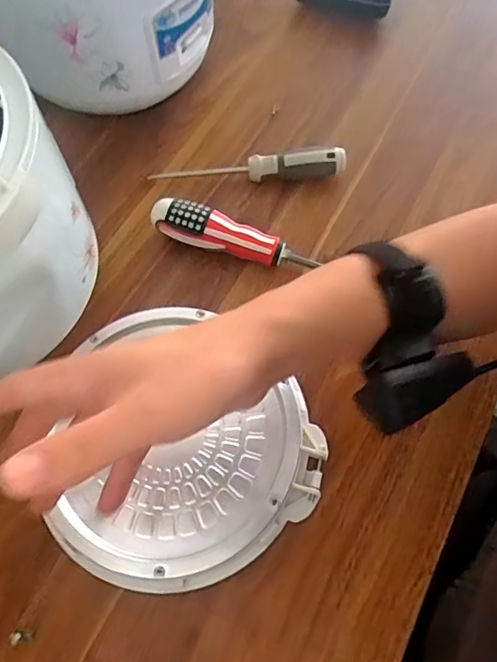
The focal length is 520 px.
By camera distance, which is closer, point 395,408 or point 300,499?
point 395,408

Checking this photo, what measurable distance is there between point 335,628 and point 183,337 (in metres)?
0.226

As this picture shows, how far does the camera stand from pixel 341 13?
554 mm

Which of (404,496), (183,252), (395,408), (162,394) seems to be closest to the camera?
(162,394)

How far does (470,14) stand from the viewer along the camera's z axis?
1.748 ft

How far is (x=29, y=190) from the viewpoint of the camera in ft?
0.911

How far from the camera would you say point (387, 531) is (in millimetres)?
365

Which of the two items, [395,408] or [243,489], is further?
[243,489]

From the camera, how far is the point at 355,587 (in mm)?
351

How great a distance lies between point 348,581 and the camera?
352 millimetres

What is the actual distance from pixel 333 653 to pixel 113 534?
158mm

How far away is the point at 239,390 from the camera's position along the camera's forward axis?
243 mm

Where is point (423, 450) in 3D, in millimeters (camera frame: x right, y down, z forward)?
(127, 86, 384)

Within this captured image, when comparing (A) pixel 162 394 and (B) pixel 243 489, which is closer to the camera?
(A) pixel 162 394

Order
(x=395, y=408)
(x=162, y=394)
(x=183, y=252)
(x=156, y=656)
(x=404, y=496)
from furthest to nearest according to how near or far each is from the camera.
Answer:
(x=183, y=252), (x=404, y=496), (x=156, y=656), (x=395, y=408), (x=162, y=394)

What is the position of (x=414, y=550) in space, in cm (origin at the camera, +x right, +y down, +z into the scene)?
(11.2, 14.8, 36.1)

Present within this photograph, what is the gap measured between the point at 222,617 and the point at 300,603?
5.1 cm

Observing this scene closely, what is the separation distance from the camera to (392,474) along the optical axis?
14.91 inches

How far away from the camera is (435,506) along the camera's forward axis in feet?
1.220

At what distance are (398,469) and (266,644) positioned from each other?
144mm

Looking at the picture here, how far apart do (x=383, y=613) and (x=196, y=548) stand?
12.8 centimetres

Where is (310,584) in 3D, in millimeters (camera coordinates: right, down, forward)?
(40, 165, 348)

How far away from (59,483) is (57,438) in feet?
0.058
